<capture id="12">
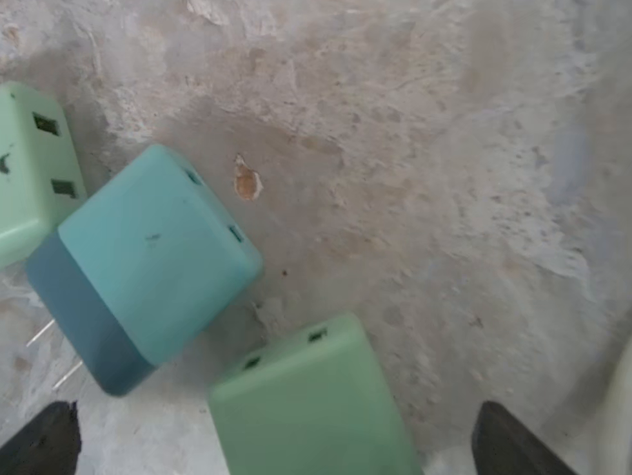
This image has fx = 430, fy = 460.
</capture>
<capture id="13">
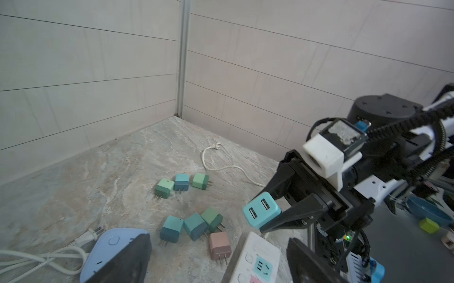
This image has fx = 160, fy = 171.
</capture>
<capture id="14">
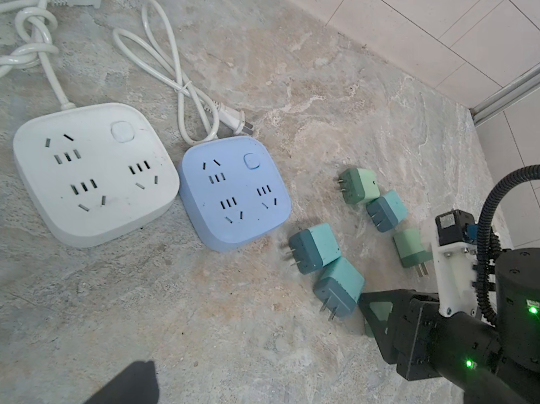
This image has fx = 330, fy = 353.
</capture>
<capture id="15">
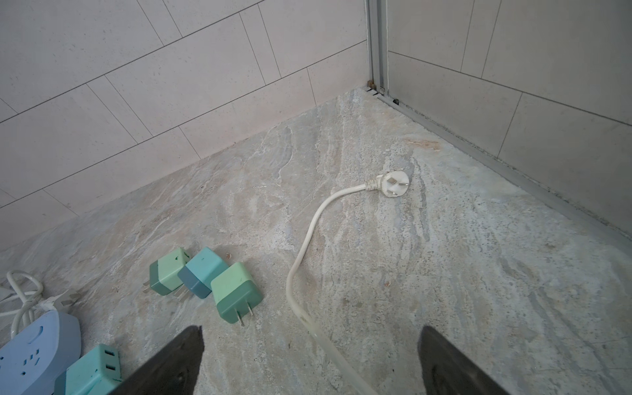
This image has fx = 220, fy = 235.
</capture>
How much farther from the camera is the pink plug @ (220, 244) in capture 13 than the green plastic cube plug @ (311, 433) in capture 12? 255 mm.
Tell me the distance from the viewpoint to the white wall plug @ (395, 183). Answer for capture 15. 264 mm.
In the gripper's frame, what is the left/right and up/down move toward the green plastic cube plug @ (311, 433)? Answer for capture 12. Right: 12 mm, down: 2 mm.
